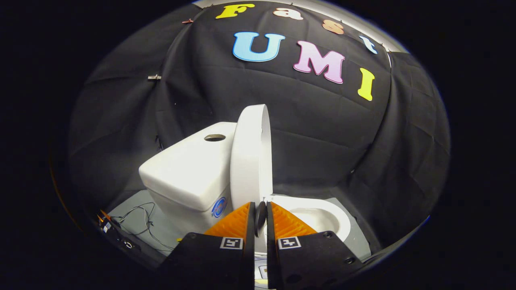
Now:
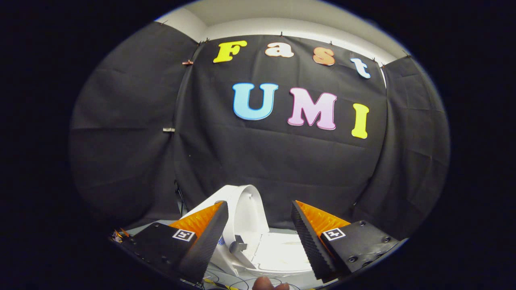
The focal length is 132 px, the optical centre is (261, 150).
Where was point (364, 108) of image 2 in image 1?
[370, 74]
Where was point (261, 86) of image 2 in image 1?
[266, 35]
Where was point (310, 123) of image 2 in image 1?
[317, 72]
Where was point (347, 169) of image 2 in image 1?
[351, 128]
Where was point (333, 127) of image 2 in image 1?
[340, 81]
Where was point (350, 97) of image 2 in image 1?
[357, 61]
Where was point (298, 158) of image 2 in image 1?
[302, 107]
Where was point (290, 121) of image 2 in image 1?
[296, 66]
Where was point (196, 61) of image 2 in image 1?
[197, 20]
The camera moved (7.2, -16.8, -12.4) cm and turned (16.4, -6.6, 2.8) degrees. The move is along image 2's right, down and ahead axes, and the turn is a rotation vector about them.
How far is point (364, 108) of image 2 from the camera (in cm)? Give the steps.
Same point in image 1: (370, 74)
Lens distortion: too large to triangulate
Estimated depth ≈ 79.1 cm
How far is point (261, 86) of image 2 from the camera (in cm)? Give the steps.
Same point in image 1: (266, 35)
Lens distortion: too large to triangulate
Estimated depth ≈ 87.9 cm
